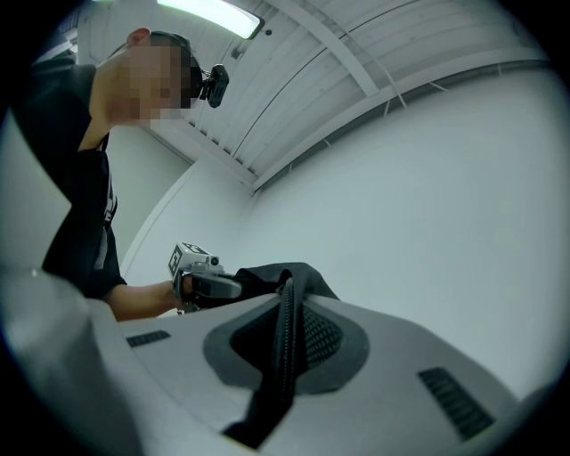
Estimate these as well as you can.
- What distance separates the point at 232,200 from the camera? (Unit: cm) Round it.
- approx. 186 cm
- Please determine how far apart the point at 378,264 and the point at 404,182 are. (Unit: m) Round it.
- approx. 0.35 m
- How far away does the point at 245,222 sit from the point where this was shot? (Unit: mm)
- approx. 1708 mm
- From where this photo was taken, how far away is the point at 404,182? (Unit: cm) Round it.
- approx. 42 cm
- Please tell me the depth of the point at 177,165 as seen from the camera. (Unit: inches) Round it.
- approx. 59 in
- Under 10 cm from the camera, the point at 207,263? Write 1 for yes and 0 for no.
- 0
